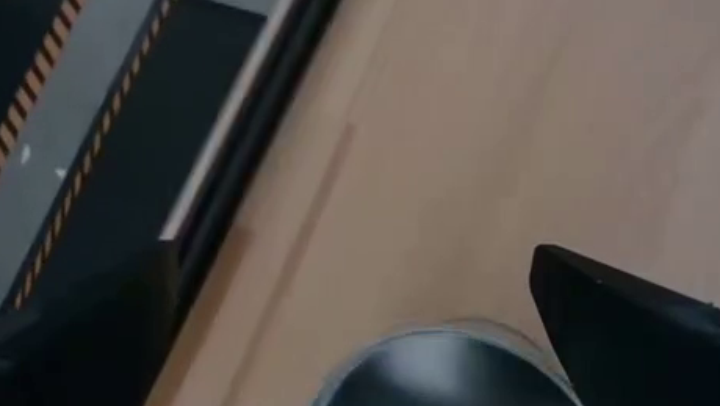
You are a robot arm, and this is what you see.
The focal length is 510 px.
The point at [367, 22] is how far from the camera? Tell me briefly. Its depth is about 10.8in.
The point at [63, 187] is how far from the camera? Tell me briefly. Its depth is about 54.2in.
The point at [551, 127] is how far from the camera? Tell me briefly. Its depth is about 8.1in.
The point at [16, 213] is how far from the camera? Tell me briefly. Its depth is about 55.5in.
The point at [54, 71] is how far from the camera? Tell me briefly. Its depth is about 58.2in.
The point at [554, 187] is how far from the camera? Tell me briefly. Its depth is about 7.9in.
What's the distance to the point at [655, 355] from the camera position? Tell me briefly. 3.1in from the camera.
